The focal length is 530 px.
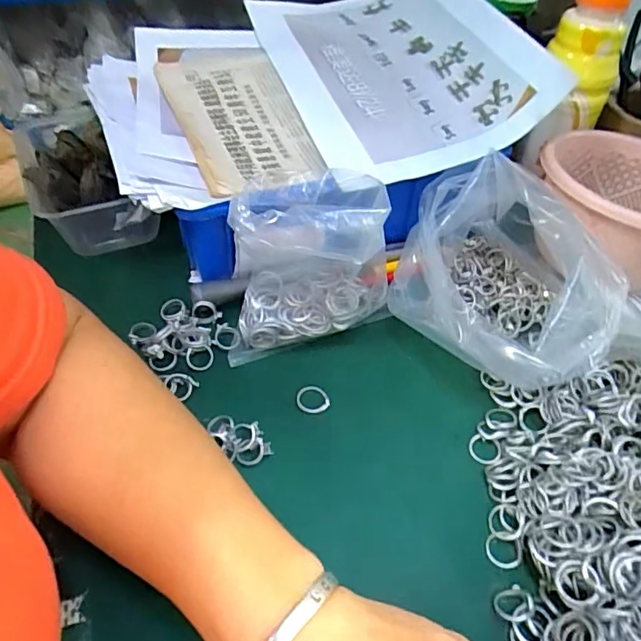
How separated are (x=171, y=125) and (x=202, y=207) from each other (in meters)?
0.117

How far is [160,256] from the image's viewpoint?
46.7cm

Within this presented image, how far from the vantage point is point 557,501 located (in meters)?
0.301

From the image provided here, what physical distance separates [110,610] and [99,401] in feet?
0.386

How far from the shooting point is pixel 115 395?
254 millimetres

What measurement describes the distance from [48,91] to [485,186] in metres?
2.183

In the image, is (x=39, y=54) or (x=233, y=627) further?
(x=39, y=54)

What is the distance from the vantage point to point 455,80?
1.564ft

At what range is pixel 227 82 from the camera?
48.0 centimetres

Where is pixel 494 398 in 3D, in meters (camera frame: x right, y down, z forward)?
(0.124, 0.056, 0.378)

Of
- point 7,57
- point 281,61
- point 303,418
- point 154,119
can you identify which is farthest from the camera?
point 7,57

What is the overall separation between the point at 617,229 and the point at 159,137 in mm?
360

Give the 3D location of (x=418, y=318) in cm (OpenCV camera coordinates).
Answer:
(7.3, -0.1, 39.3)

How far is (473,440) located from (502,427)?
0.021m

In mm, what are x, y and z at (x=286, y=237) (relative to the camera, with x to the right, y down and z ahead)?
(-23, -56, 357)

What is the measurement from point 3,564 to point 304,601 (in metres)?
0.112

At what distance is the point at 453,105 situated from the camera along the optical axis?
0.466 meters

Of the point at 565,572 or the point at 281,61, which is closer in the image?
the point at 565,572

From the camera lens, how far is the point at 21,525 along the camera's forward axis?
21.4 centimetres

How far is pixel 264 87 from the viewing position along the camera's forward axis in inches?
19.04

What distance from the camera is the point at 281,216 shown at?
1.107 feet

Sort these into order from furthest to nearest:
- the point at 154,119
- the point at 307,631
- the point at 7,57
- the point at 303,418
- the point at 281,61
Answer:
the point at 7,57
the point at 281,61
the point at 154,119
the point at 303,418
the point at 307,631

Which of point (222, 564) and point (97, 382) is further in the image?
point (97, 382)
